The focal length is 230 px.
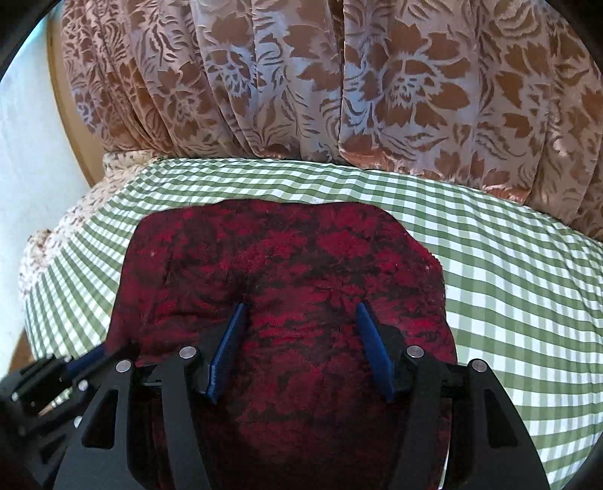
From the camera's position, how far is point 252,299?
11.3cm

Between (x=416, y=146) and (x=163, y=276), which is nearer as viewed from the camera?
(x=163, y=276)

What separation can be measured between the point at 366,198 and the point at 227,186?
0.22 metres

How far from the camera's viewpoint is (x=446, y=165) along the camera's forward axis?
32.2cm

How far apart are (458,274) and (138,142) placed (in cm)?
86.7

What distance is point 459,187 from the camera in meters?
0.29

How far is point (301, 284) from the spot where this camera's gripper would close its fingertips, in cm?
2.3

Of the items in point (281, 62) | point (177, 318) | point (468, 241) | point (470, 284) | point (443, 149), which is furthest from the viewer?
point (443, 149)

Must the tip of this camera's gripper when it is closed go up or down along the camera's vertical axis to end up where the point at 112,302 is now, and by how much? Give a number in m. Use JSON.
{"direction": "down", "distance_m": 0.028}

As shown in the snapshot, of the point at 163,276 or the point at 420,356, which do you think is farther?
the point at 163,276

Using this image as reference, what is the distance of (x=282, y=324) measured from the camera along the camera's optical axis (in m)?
0.11

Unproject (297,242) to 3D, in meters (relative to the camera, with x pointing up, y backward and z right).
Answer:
(0.005, -0.131, -0.003)

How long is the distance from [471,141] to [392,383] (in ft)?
1.24

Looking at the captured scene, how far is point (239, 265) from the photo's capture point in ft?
0.39

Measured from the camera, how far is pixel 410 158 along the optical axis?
352mm

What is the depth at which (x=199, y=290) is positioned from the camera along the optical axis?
0.11m

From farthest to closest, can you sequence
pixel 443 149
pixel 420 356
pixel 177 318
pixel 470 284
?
pixel 443 149 → pixel 470 284 → pixel 177 318 → pixel 420 356

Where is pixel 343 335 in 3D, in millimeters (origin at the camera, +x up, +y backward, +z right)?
(-39, -103, 20)

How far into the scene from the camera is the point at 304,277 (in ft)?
0.39

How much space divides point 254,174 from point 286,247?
10.86 inches

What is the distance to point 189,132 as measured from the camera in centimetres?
42.8

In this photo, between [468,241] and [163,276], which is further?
[468,241]

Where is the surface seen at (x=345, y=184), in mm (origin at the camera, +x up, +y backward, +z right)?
(93, -310, 60)

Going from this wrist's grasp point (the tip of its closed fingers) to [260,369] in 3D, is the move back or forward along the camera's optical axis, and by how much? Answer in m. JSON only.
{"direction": "back", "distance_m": 0.035}

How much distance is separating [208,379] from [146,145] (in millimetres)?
783

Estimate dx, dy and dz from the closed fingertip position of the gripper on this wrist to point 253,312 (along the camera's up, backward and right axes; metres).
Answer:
(0.006, 0.018, -0.025)

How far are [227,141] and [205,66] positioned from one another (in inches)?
7.17
